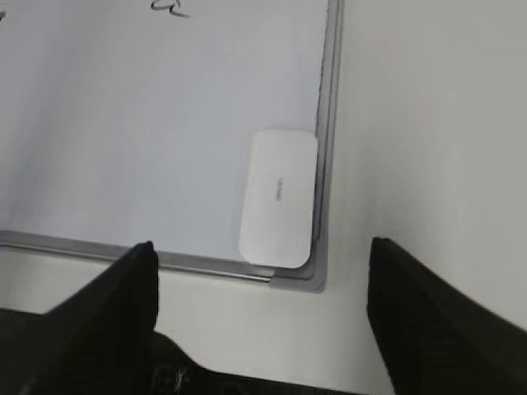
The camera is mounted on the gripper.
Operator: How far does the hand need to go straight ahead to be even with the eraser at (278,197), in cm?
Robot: Approx. 23.0 cm.
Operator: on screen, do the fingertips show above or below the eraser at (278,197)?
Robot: In the photo, the fingertips are below the eraser at (278,197).
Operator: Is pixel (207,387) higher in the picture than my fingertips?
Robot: No.
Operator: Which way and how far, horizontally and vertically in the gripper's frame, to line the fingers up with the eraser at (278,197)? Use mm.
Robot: To center the eraser at (278,197) on the tool axis, the gripper moves 20 mm to the right and 92 mm down.
